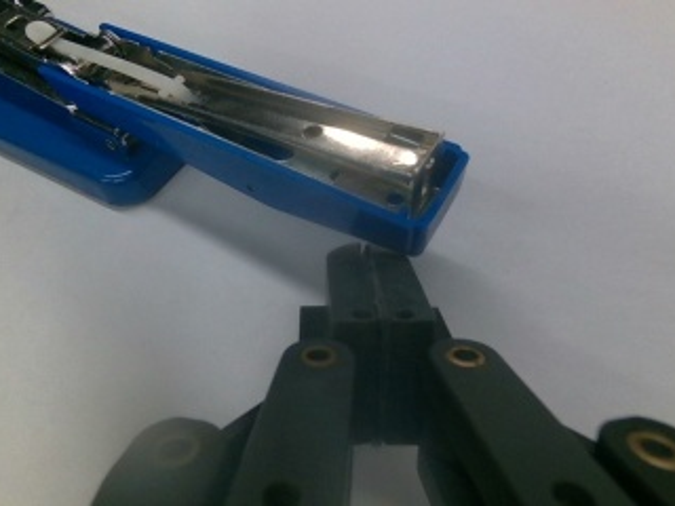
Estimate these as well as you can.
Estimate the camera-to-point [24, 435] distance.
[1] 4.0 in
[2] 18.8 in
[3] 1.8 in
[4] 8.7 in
1
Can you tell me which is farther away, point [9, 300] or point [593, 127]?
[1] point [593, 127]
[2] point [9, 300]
1
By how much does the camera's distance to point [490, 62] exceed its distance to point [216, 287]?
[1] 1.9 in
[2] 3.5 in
1
